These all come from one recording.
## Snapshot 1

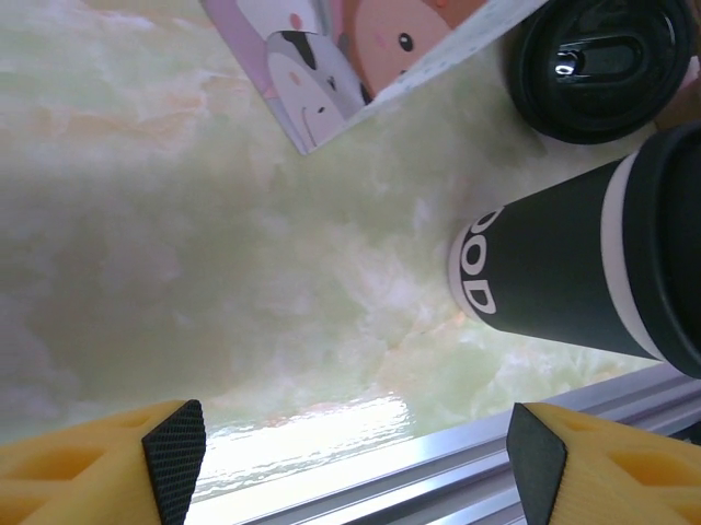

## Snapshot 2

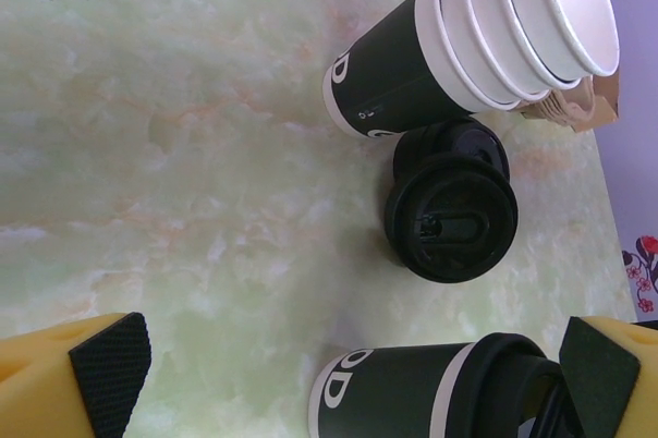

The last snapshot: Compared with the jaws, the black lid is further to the right in the image.
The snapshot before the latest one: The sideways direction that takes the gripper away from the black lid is left.
